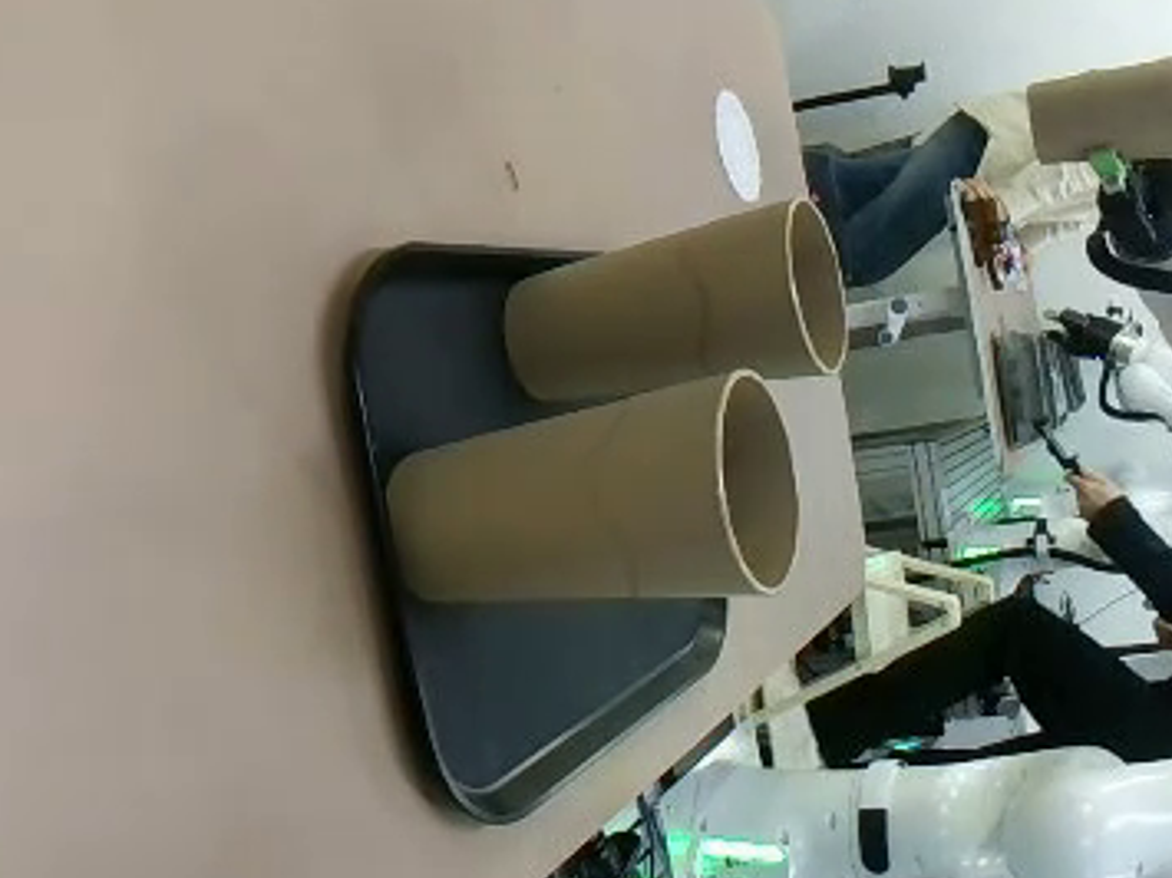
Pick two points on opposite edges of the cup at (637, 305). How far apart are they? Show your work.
Real size ≈ 16.0 cm
Edge pixels: (507, 319), (838, 285)
Size in pixels = √((838 - 507)² + (319 - 285)²) = 333 px
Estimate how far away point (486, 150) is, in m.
0.586
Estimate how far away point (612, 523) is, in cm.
42.3
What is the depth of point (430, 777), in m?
0.489
